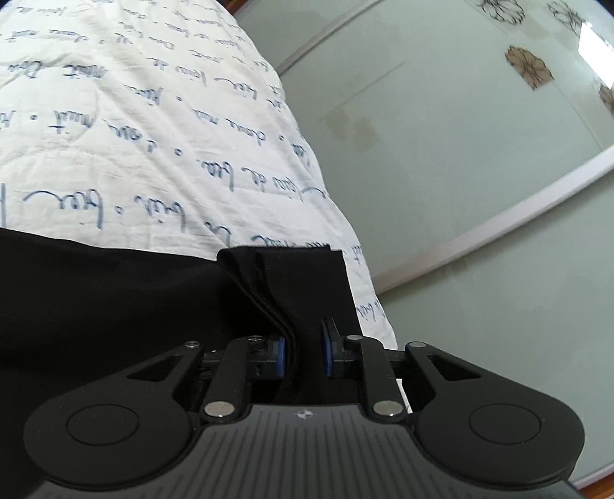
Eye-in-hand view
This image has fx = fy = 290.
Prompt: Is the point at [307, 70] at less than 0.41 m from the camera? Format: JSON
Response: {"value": false}

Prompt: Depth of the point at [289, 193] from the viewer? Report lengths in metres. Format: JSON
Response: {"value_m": 0.27}

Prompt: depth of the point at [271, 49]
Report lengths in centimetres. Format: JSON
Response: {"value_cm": 86}

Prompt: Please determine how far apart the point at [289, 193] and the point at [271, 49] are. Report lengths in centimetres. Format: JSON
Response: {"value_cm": 93}

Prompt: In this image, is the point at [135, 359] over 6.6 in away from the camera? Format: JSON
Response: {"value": false}

